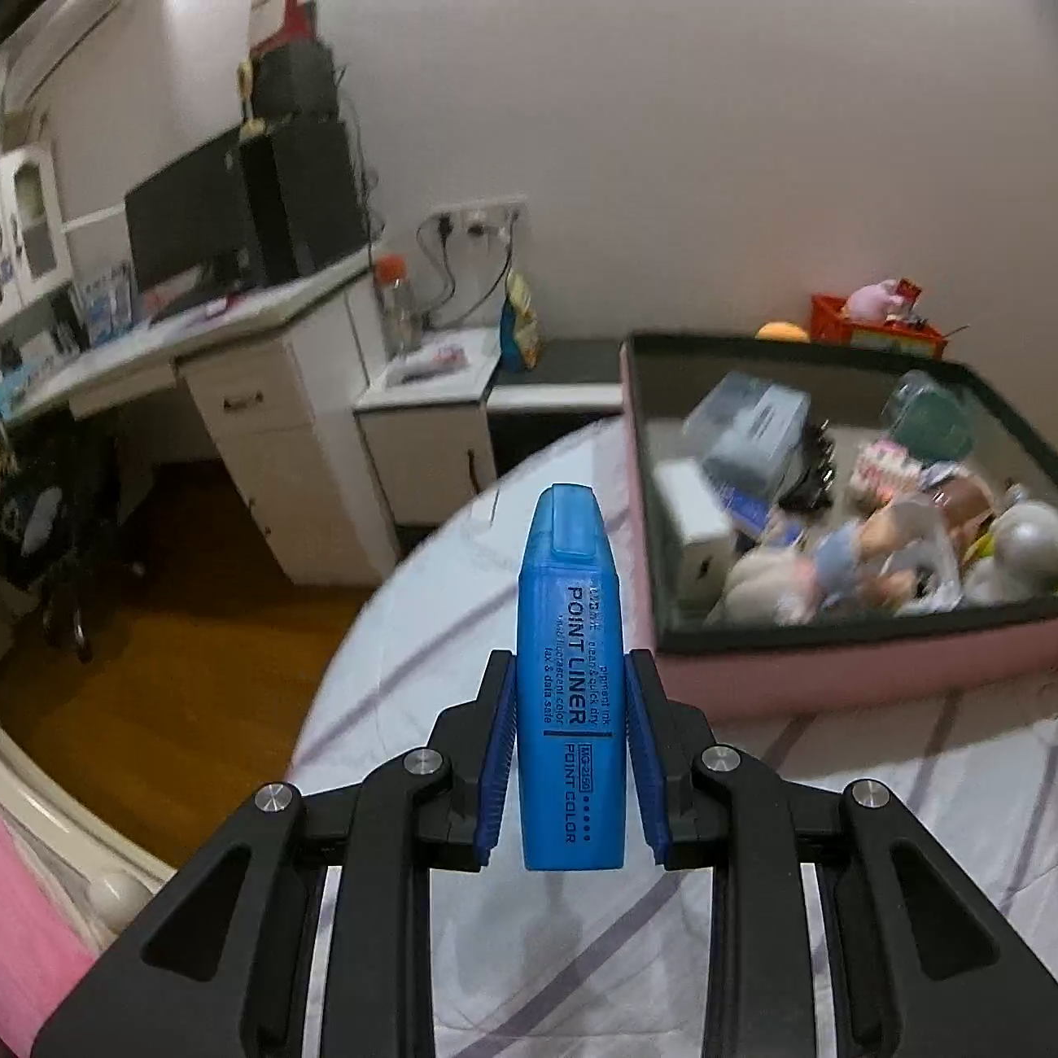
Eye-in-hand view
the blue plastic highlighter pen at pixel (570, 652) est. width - 0.9 in.
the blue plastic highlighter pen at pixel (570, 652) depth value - 4.2 in.
